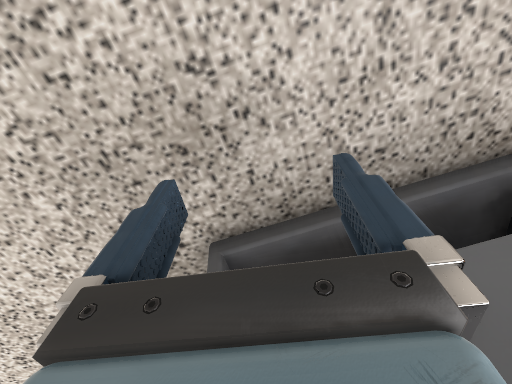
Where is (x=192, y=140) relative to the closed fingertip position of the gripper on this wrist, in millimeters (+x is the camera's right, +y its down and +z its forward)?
(-65, -50, 100)

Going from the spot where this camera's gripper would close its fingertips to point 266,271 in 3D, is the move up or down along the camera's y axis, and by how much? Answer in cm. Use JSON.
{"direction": "down", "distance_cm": 2.4}

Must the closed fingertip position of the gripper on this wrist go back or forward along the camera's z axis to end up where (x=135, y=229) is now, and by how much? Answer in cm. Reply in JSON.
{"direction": "back", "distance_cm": 4.4}

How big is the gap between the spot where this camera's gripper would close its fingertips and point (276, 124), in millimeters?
121

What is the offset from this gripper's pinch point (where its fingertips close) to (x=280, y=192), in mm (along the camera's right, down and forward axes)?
(30, 4, 142)

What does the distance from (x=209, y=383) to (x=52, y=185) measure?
1.004 feet

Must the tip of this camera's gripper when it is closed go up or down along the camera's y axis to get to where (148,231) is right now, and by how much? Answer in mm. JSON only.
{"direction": "down", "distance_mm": 21}

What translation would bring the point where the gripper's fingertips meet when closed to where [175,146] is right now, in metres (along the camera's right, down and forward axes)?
(-0.083, -0.044, 0.101)

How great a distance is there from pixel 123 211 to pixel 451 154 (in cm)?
39.3

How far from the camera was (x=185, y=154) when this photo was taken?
0.853 ft

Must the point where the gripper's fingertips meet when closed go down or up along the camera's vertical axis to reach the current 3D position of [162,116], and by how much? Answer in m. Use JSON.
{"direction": "up", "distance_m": 0.070}

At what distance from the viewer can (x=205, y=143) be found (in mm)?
256

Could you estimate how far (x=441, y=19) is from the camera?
21.9 centimetres

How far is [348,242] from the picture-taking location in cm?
30.7

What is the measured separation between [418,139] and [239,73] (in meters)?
0.211

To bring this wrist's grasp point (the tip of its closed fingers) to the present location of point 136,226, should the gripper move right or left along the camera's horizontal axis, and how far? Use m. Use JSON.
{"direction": "left", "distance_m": 0.054}

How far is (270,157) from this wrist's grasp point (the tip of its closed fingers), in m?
0.124

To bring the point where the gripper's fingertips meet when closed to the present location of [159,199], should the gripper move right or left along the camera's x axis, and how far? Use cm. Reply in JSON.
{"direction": "left", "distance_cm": 5.1}

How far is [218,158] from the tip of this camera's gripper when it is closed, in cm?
12.4

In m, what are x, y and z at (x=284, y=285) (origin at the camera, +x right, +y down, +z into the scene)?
(0.007, 0.023, 0.061)
